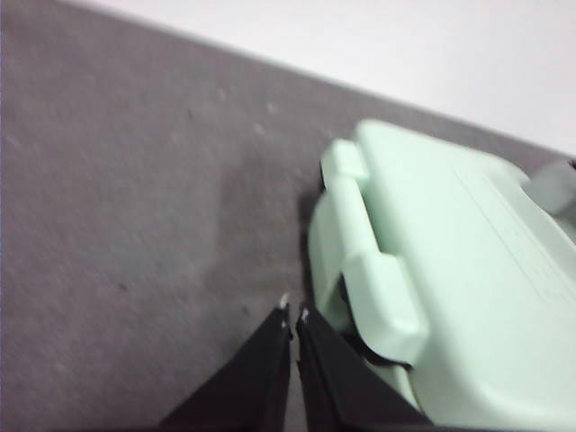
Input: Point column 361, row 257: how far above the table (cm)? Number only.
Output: 7.3
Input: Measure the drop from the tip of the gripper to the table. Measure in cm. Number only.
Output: 10.8
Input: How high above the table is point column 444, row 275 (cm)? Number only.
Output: 8.7
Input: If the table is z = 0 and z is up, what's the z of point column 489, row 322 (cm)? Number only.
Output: 8.8
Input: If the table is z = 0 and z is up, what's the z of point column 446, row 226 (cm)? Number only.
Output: 8.9
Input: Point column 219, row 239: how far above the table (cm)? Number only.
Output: 0.0
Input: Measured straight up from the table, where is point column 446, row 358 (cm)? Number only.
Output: 8.0
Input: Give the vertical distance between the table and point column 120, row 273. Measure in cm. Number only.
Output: 0.0
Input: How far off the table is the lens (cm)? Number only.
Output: 20.1
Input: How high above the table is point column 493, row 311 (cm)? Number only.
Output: 8.8
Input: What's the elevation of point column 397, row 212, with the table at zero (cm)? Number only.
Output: 8.5
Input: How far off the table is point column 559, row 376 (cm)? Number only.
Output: 8.9
